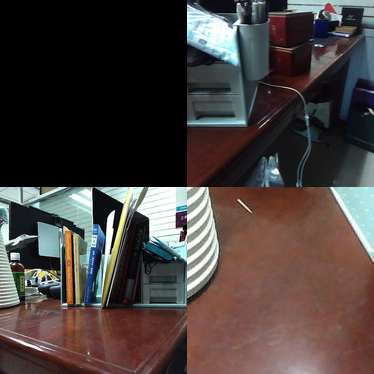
Query: What's the range from the camera to the point at [287, 348]?
Result: 29.6 cm
Query: For this image, determine the depth of the point at [277, 353].
Result: 29.2 cm
Query: How far from the point at [277, 353] is the point at [191, 287]?
Result: 7.6 cm
Query: Estimate the distance between the camera and the point at [245, 275].
Result: 35.3 cm
Query: Looking at this photo, what's the depth of the point at [337, 336]?
Result: 31.2 cm
Query: Estimate how far from the lens the point at [366, 332] is.
Result: 31.9 cm
